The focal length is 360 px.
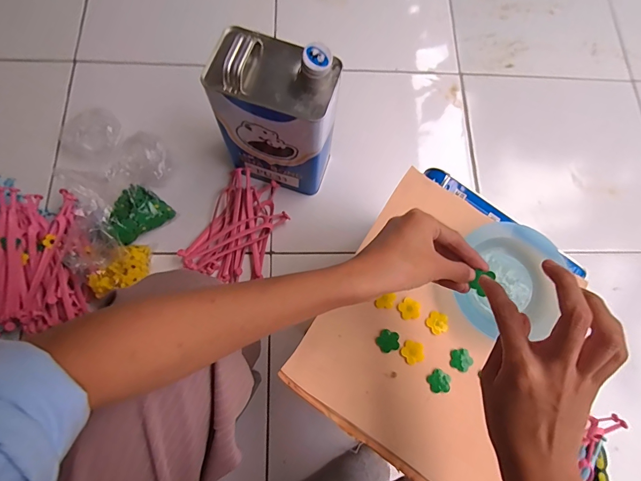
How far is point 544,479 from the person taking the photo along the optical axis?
0.234 metres

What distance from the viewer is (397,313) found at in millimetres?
390

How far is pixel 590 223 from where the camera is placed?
0.688 meters

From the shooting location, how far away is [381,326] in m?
0.386

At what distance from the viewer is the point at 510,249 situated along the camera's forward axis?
1.297 feet

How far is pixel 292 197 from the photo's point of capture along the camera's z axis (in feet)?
2.189

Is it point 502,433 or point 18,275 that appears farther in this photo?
point 18,275

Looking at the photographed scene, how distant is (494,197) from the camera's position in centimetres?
69.7

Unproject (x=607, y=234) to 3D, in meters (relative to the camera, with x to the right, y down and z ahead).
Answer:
(0.542, -0.011, 0.679)

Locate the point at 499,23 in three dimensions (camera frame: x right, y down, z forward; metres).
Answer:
(0.399, -0.482, 0.806)

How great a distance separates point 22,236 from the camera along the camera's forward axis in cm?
54.5

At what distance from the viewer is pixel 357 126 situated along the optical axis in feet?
2.226

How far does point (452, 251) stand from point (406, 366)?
0.137m

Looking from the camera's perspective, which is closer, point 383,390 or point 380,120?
point 383,390

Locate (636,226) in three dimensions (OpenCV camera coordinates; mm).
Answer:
(598, -26, 677)

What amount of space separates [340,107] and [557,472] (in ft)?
1.957

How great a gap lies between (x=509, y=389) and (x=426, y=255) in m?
0.107

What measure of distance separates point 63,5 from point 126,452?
1.209 m

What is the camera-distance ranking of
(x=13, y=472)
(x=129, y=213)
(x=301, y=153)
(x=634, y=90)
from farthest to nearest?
1. (x=634, y=90)
2. (x=129, y=213)
3. (x=301, y=153)
4. (x=13, y=472)

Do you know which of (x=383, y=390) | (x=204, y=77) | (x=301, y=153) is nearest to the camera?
(x=383, y=390)

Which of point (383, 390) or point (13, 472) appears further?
point (383, 390)

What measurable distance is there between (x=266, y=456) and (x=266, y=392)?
91 mm

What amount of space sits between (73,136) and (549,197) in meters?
0.885
